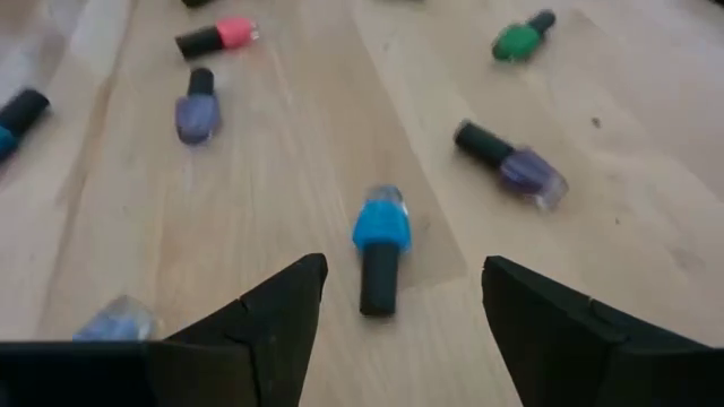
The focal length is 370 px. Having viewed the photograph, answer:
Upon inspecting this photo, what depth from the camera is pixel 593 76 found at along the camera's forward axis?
253 millimetres

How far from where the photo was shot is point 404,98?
0.797 ft

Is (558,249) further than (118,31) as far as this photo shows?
No

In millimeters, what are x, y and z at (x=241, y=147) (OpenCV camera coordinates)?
(-74, -35, 220)

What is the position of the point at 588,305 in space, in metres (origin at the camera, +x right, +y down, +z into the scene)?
(0.044, 0.020, 0.071)

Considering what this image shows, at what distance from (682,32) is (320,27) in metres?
0.29

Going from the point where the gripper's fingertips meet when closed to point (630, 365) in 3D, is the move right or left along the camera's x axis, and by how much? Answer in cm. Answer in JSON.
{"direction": "right", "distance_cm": 2.8}

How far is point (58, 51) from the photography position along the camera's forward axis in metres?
0.29

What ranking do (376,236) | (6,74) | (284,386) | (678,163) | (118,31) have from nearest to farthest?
(284,386) → (376,236) → (678,163) → (6,74) → (118,31)

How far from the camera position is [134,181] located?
0.20 metres

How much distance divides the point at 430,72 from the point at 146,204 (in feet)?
0.66

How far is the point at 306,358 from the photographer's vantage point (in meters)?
0.09

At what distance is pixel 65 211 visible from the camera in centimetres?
19.3

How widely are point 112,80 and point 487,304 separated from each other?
0.979 feet

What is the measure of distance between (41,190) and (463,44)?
29.4cm

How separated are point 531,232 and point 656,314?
0.06 m

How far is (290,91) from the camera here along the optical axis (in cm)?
25.1

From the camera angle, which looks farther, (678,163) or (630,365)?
(678,163)

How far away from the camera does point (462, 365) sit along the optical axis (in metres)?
0.14

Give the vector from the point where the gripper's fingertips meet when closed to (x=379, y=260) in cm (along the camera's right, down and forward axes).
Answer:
(-0.4, 0.5, 4.6)

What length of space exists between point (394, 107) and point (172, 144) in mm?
140

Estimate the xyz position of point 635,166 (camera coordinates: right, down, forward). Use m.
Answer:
(0.151, -0.022, 0.202)

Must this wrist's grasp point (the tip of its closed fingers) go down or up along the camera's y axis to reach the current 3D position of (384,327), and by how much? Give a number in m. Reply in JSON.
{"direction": "down", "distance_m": 0.032}

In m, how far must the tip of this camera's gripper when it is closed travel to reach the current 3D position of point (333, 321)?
0.06

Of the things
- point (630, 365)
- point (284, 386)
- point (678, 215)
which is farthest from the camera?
point (678, 215)

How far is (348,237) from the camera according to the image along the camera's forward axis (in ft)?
0.59
